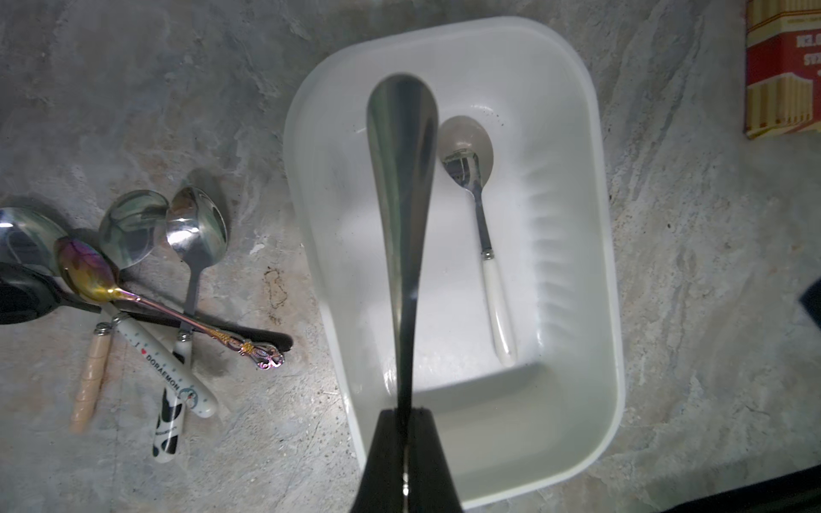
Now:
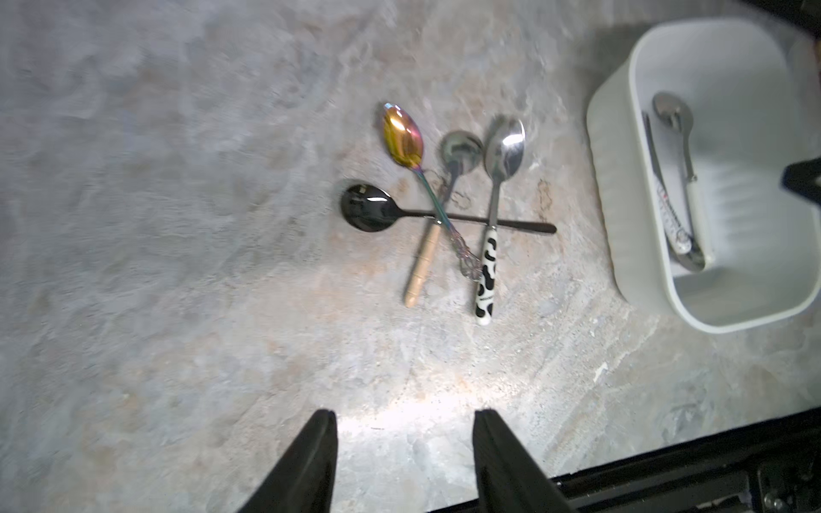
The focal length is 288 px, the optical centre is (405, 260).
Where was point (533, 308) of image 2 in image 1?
[268, 432]
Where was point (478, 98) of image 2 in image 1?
[159, 154]
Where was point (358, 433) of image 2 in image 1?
out of view
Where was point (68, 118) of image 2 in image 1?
out of view
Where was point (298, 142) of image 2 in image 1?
out of view
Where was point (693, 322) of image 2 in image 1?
hidden
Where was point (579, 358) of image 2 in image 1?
[330, 481]
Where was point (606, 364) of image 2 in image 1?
hidden
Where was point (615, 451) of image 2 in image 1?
out of view
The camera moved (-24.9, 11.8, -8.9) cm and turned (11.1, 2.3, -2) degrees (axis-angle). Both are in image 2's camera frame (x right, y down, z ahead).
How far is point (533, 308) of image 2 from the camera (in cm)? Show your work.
In image 1: (268, 432)
Lens distortion: small, but non-square pixels can throw off triangulation
Estimated depth ≈ 28.3 cm
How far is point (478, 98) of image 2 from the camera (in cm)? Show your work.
In image 1: (159, 154)
Lens distortion: small, but non-square pixels can throw off triangulation
Estimated depth ≈ 29.0 cm
